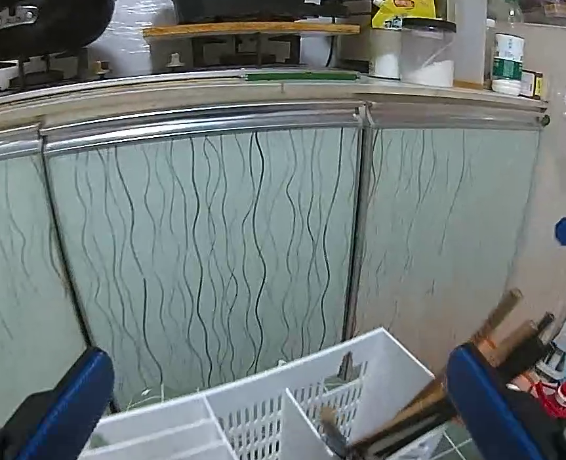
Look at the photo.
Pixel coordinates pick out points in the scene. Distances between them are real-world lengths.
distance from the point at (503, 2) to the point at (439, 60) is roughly 0.242 m
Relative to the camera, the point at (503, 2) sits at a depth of 0.641 m.
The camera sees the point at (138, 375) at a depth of 0.636 m.
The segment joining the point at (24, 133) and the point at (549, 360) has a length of 1.061 m.
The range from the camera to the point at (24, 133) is 0.433 m.
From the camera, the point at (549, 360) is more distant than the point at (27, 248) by 0.236 m.
